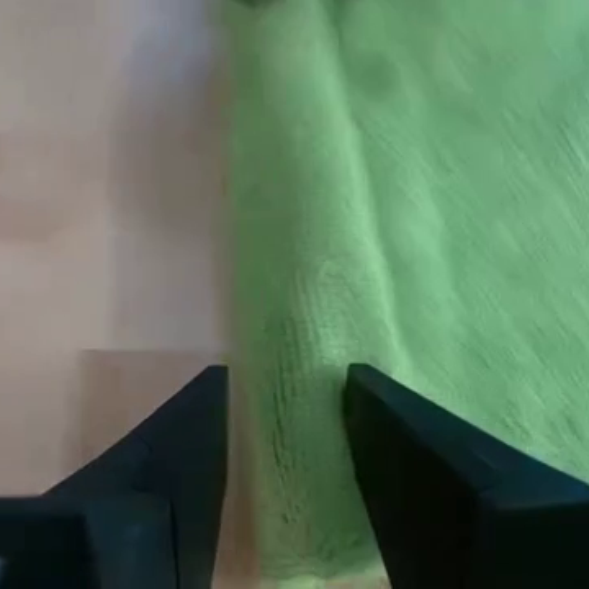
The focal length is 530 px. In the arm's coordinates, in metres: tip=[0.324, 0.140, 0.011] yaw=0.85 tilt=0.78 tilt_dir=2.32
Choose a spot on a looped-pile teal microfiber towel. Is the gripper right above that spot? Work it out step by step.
Looped-pile teal microfiber towel: pixel (578, 236)
Going straight down, the gripper lands at: (287, 390)
Gap right in the image ≈ 0.093 m
Gap up in the image ≈ 0.054 m
Image right, in the arm's axes = (cos(yaw), sin(yaw)) = (cos(0.85), sin(0.85)) = (0.660, 0.751)
Image up, in the arm's axes = (-sin(yaw), cos(yaw)) = (-0.751, 0.660)
Move = gap right × image right + gap up × image up = 0.093 × (0.660, 0.751) + 0.054 × (-0.751, 0.660) = (0.021, 0.105) m
New position = tip + move = (0.324, 0.140) + (0.021, 0.105) = (0.345, 0.245) m
Length of the move = √(0.021² + 0.105²) = 0.107 m
Lined up (within 0.02 m)? 0.107 ≥ 0.02, so no
